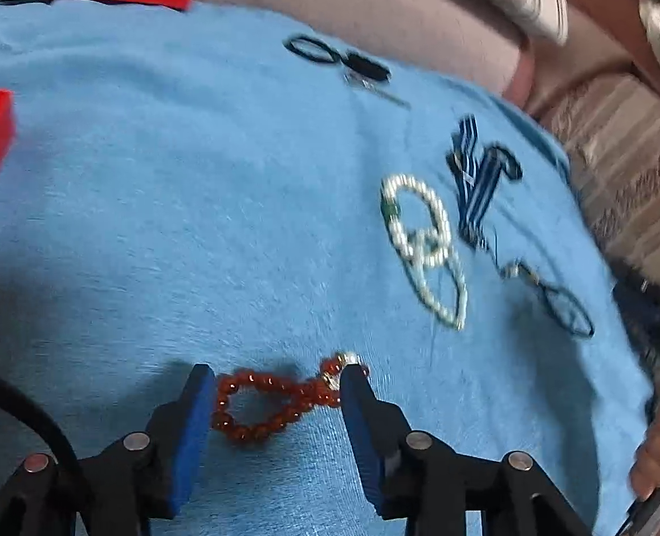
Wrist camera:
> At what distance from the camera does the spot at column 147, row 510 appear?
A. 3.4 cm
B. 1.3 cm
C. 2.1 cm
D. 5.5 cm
D. 5.5 cm
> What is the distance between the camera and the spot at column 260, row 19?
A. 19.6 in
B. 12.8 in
B. 12.8 in
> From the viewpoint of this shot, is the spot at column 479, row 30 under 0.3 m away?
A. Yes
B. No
B. No
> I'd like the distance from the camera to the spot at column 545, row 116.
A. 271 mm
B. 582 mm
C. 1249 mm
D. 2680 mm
B. 582 mm
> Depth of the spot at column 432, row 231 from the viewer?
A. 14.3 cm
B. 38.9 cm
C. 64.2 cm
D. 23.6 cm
D. 23.6 cm
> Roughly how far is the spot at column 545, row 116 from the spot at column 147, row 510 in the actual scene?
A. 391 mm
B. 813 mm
B. 813 mm
